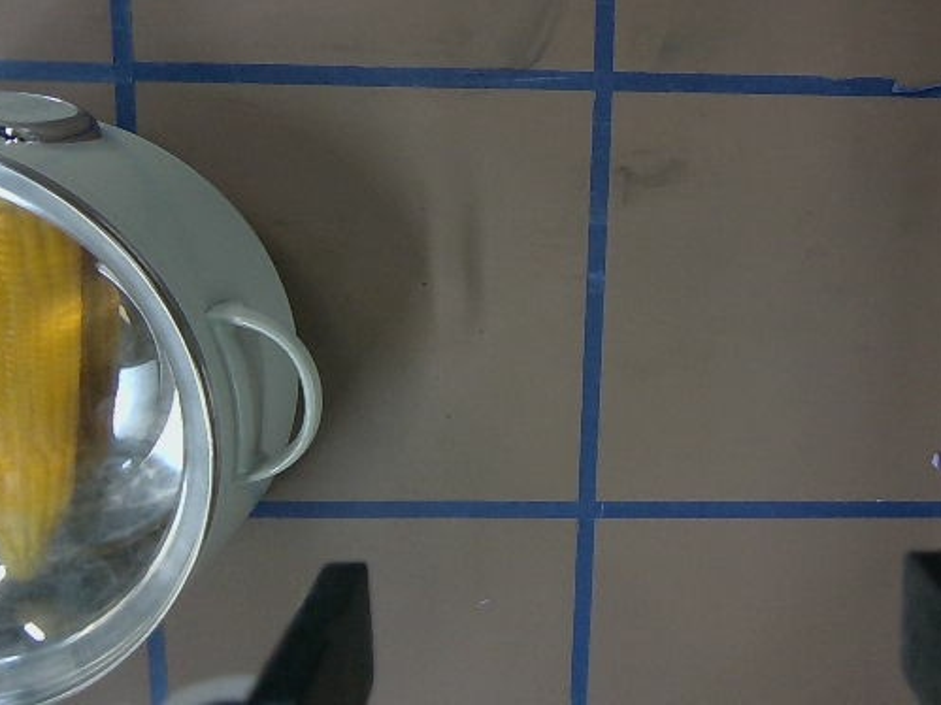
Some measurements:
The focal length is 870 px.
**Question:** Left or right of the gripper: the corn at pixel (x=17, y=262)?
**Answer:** left

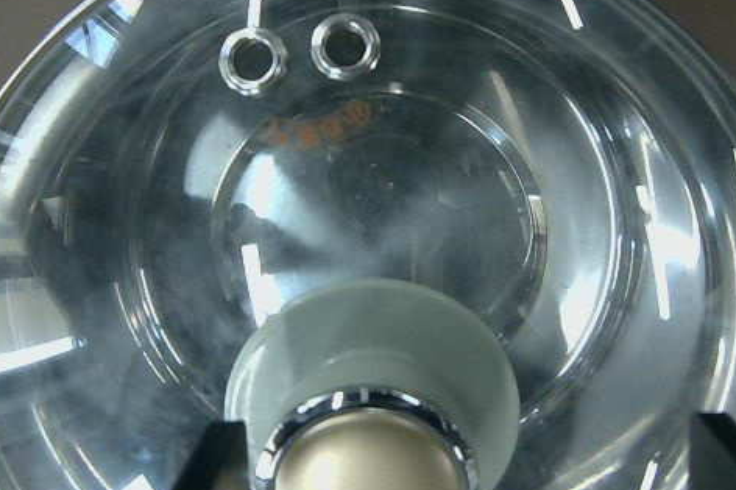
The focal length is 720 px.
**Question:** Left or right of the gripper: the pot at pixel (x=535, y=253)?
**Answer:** right

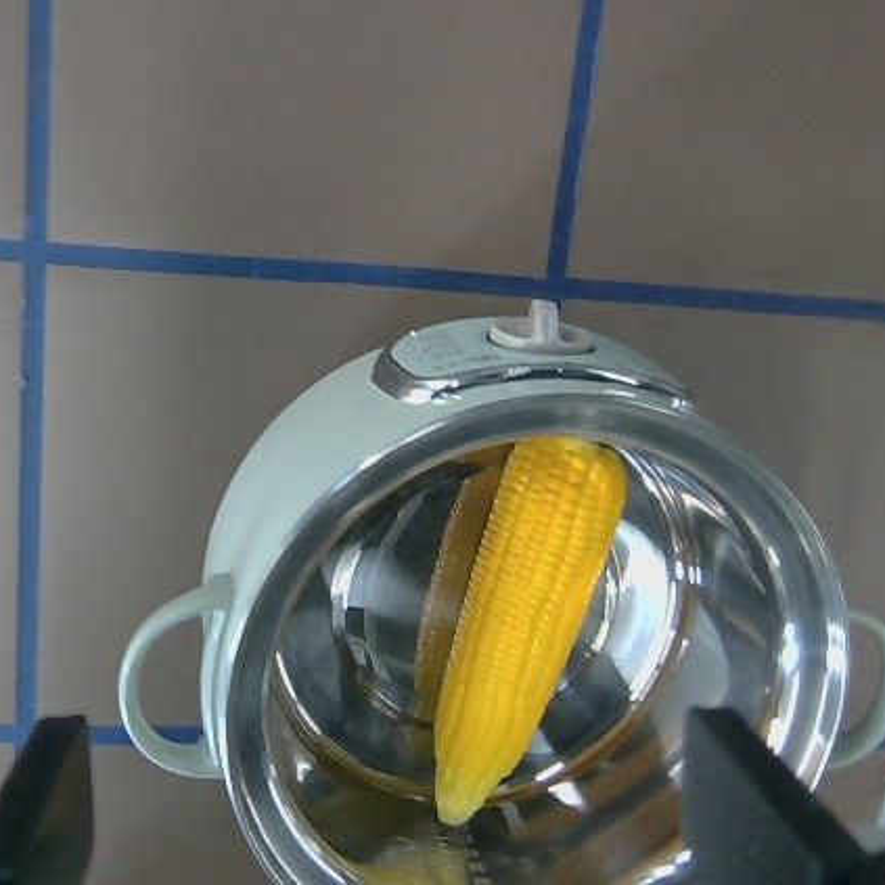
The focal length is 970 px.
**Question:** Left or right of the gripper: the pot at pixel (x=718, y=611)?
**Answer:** right

